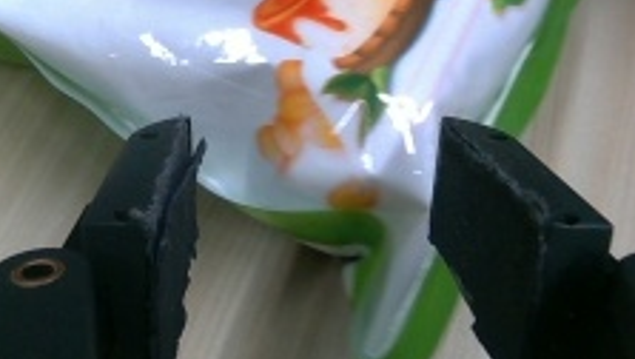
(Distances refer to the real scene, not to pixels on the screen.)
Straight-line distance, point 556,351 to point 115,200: 55 mm.
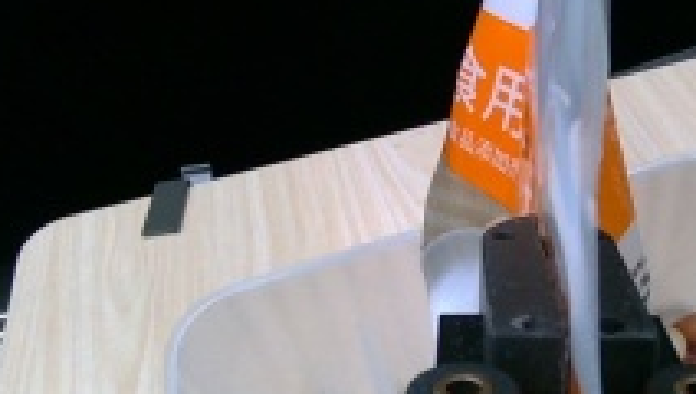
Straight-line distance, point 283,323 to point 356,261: 40 mm.
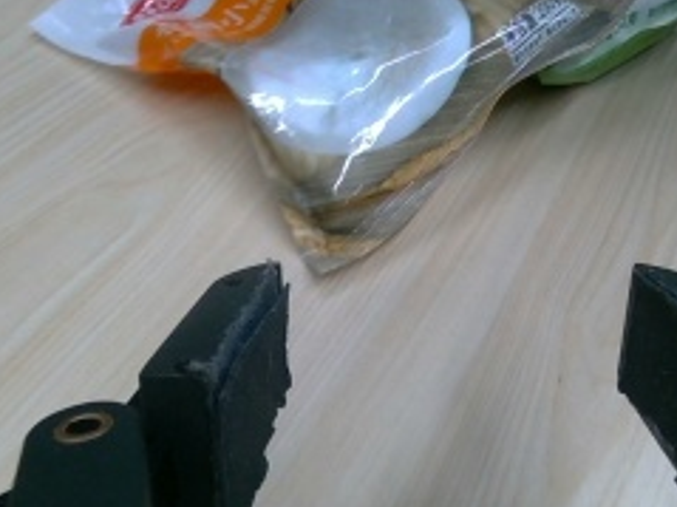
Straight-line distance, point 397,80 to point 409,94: 7 mm.
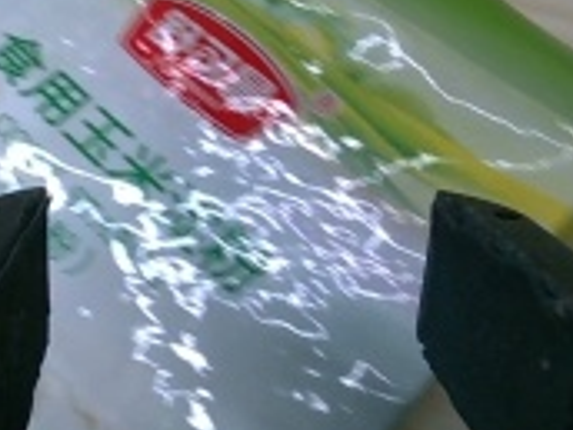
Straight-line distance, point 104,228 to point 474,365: 74 mm.
